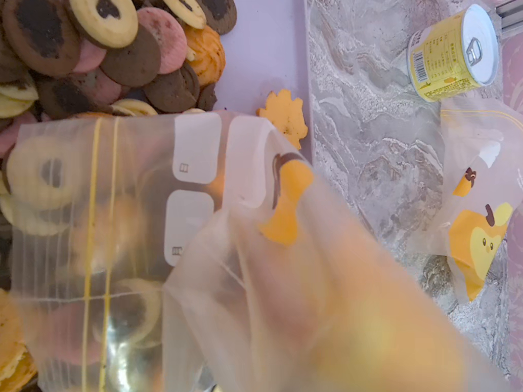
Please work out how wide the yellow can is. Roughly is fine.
9 cm
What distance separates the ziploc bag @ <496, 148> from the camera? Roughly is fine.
36 cm
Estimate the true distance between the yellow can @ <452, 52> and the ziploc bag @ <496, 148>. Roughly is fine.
11 cm
